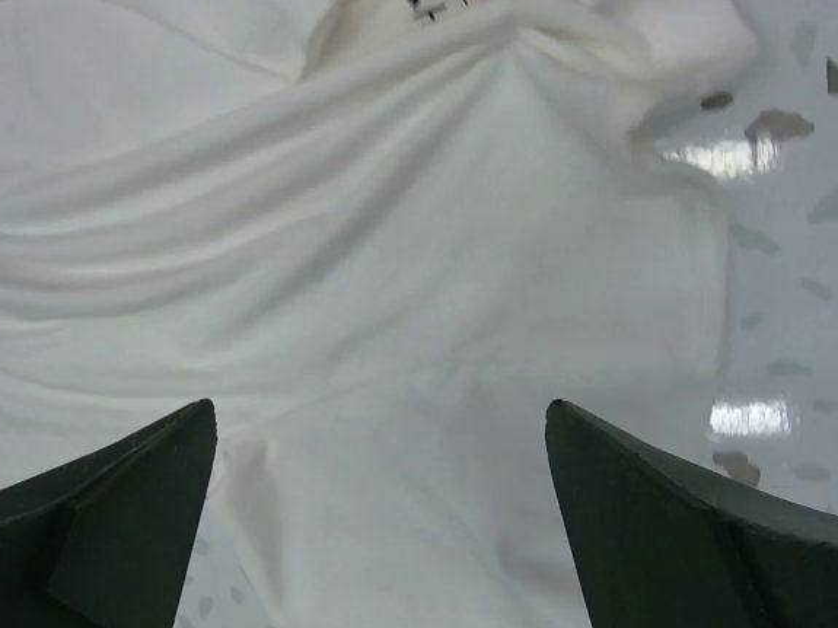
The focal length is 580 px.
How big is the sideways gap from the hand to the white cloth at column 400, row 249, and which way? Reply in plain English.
It's 0.8 cm to the right.
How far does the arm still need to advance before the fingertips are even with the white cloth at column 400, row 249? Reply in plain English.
Estimated 11.4 cm.
